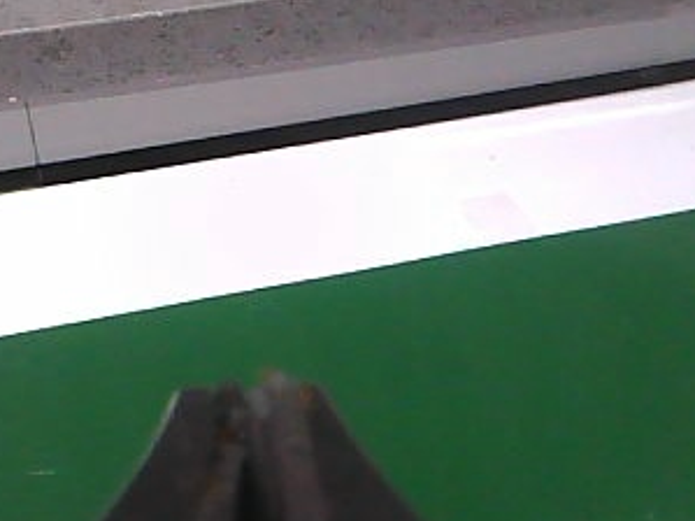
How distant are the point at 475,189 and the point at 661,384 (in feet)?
0.75

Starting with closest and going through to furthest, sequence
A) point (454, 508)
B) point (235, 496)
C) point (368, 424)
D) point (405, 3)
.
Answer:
1. point (235, 496)
2. point (454, 508)
3. point (368, 424)
4. point (405, 3)

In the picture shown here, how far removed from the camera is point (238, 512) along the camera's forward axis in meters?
0.09

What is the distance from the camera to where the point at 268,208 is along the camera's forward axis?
1.998 ft

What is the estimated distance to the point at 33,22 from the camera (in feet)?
1.88

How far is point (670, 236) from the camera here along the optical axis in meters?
0.47

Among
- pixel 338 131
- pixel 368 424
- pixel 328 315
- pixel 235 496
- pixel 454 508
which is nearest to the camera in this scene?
pixel 235 496

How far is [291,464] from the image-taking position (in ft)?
0.31

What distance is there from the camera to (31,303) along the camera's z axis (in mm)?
549

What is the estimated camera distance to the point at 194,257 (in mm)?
577

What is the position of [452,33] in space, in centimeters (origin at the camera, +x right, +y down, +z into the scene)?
(5.7, -12.4, 63.0)

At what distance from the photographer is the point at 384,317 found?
43.5 centimetres

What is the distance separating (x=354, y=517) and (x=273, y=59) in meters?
0.54

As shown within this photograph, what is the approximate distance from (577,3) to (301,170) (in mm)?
177

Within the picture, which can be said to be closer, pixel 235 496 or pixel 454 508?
pixel 235 496

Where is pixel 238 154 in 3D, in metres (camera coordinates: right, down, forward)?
(-0.062, -0.060, 0.649)

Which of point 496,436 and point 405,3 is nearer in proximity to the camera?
point 496,436

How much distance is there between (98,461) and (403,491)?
0.332 feet

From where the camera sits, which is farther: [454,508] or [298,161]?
[298,161]

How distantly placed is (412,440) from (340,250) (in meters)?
0.20

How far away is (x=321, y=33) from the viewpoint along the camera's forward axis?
610 millimetres

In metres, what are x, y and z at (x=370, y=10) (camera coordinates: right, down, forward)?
(0.012, -0.133, 0.607)

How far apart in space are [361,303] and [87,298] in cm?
17.1
